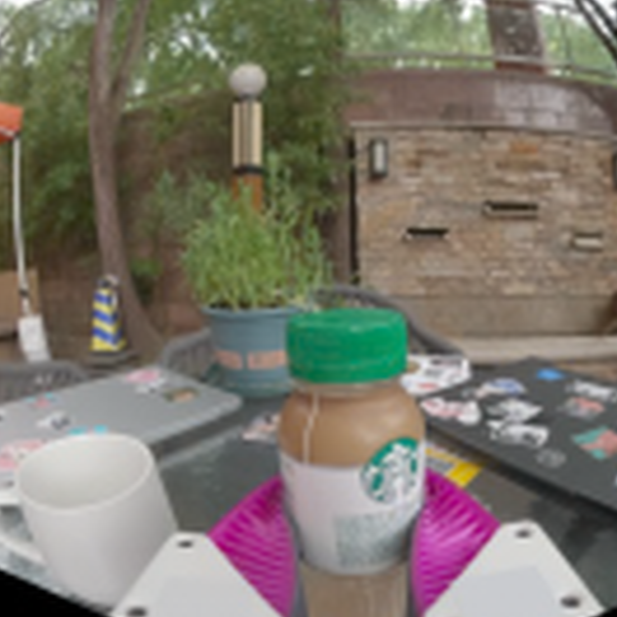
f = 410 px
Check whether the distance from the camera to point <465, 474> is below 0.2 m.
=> No
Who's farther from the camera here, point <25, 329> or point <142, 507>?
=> Point <25, 329>
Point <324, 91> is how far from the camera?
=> Approximately 2.6 m
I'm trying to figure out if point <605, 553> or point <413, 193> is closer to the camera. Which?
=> Point <605, 553>
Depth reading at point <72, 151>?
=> Approximately 3.0 m
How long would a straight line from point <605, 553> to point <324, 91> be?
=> Approximately 3.0 m
